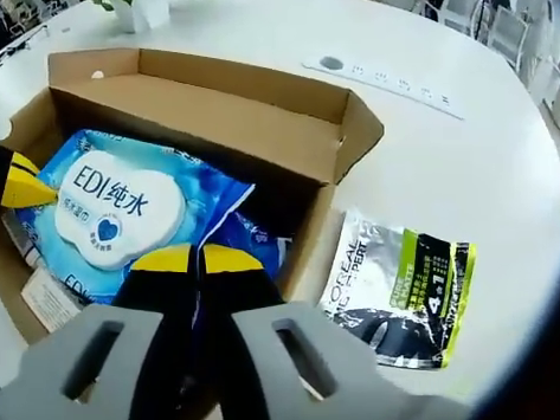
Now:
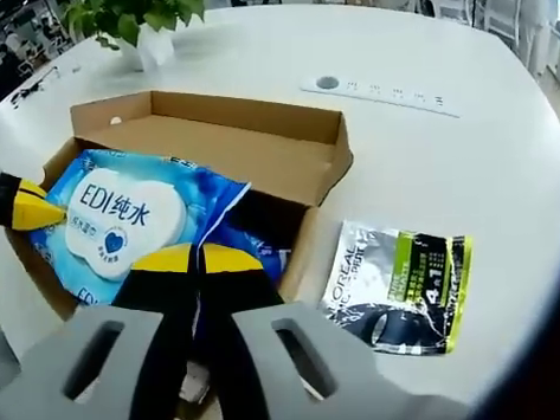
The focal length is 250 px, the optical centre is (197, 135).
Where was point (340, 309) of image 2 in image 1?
[337, 313]
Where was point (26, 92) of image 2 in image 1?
[13, 50]
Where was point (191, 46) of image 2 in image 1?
[188, 13]
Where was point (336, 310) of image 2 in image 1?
[333, 314]
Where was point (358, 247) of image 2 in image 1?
[360, 242]
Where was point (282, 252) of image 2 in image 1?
[280, 240]
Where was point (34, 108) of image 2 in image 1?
[19, 65]
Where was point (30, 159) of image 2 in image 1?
[5, 116]
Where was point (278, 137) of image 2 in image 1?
[277, 109]
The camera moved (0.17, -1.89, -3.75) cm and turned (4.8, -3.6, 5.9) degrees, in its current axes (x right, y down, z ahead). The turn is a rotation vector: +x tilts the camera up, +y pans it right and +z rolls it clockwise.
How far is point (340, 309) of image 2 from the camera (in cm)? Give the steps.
Match in image 1: (337, 313)
Lens distortion: too large to triangulate
Depth ≈ 14.2 cm
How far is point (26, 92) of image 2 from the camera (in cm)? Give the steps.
Match in image 1: (13, 50)
Lens distortion: too large to triangulate
Depth ≈ 98.5 cm
